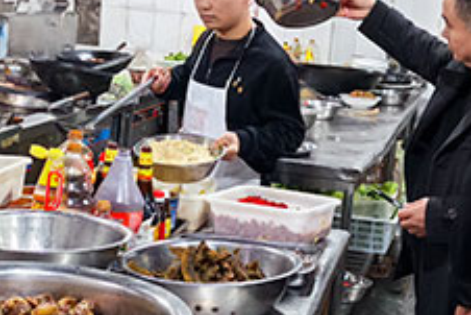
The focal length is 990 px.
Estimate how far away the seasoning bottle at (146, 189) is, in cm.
265.6
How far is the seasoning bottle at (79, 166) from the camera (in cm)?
249.8
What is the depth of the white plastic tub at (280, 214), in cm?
237.5
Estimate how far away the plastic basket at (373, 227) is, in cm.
451.2
